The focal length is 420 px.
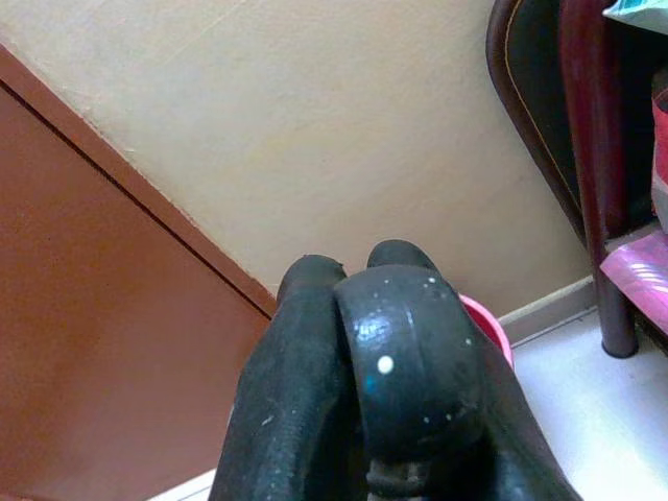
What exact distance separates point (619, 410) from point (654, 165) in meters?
0.485

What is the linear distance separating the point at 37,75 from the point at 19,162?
108mm

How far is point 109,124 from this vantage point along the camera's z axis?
1.535 ft

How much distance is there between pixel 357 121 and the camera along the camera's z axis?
1.626 feet

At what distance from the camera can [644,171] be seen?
1.437 ft

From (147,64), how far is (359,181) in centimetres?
27.2

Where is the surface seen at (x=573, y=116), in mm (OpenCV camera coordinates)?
(234, -126, 411)

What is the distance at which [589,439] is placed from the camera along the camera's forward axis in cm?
68.5

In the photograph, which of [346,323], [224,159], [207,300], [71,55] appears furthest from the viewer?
[207,300]

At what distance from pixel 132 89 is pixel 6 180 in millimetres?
193

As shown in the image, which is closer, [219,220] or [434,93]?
[434,93]

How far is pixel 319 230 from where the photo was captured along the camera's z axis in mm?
590

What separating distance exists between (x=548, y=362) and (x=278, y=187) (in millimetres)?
613

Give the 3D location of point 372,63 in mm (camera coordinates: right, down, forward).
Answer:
(41, -197, 456)

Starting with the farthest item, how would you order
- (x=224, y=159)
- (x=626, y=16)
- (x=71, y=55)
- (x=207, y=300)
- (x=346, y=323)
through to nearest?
(x=207, y=300)
(x=224, y=159)
(x=71, y=55)
(x=626, y=16)
(x=346, y=323)

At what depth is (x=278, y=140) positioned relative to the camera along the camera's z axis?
0.500m

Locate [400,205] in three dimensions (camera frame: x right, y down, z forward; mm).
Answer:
(90, -55, 575)

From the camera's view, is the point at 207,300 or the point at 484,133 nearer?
the point at 484,133

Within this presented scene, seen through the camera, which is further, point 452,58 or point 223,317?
point 223,317

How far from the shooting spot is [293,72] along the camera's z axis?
45.4 centimetres

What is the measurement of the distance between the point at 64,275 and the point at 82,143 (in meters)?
0.202

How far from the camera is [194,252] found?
0.596 meters

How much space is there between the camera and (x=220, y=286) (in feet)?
2.089
